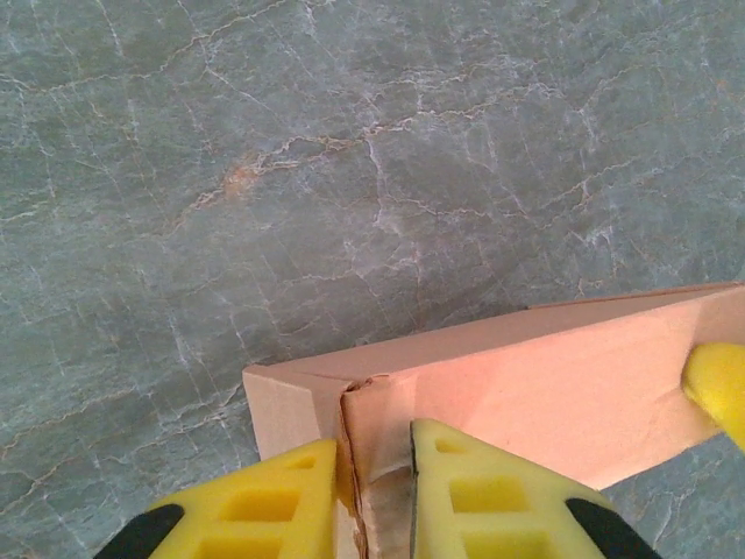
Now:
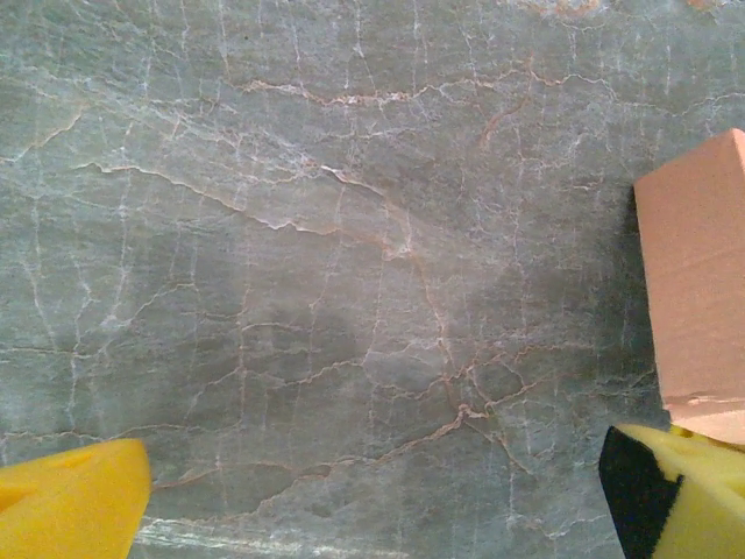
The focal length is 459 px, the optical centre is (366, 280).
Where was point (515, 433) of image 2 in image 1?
[48, 538]
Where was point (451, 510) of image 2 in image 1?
out of view
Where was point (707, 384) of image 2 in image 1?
moved
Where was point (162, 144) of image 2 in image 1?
out of view
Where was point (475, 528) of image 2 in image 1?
out of view
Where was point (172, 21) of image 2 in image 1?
out of view
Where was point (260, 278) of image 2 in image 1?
out of view
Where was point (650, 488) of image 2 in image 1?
on the gripper
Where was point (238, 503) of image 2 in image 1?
out of view
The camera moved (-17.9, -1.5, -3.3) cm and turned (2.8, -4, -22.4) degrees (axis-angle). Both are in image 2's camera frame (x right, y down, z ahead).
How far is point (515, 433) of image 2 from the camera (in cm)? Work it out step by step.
Match in image 1: (48, 538)
Lens distortion: small
Without the rotation = (48, 538) rotated by (-2.8, 4, 22.4) degrees = (12, 421)
Disparity in x = 12 - 515 = -503 px
Pixels from centre = 12 - 366 = -354 px
Depth = (focal length × move right - pixels from centre × move ahead) / disparity = (459 × (-17.9) - (-354) × (-3.3)) / (-503) = (-8216.1 - 1168.2) / (-503) = -9384.3 / (-503) = 18.7 cm
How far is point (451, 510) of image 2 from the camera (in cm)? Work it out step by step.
Match in image 1: out of view, so can't triangulate
Estimated depth ≈ 17.5 cm
